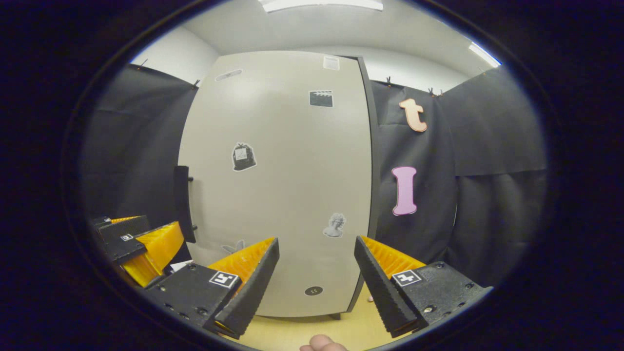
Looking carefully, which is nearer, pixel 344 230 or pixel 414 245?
pixel 344 230

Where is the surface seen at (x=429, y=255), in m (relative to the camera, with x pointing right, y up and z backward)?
(0.819, -0.613, -0.748)

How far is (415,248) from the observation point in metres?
0.764

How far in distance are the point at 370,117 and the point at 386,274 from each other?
29.6cm

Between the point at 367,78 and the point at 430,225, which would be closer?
the point at 367,78

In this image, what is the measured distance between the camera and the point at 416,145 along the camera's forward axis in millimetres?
784

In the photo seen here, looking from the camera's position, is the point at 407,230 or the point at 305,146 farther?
the point at 407,230

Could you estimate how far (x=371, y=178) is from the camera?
272mm

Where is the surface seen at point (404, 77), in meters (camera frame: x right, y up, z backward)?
(0.709, 0.892, -0.804)

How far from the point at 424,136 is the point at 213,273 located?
3.658ft

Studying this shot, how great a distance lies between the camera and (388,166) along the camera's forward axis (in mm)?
794

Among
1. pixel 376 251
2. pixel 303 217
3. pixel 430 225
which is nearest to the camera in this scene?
pixel 376 251

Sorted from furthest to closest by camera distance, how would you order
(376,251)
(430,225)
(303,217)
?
(430,225) > (303,217) > (376,251)

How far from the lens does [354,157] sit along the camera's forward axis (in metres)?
0.267

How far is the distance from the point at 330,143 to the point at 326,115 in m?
0.063

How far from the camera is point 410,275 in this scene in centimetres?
6.1

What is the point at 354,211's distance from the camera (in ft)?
0.872

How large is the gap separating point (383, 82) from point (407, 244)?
1.235m

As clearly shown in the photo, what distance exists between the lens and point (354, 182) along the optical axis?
0.267m

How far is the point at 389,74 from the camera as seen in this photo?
81.3 centimetres

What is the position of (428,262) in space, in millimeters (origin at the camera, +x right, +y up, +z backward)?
(839, -683, -745)

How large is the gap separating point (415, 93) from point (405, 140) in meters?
0.473
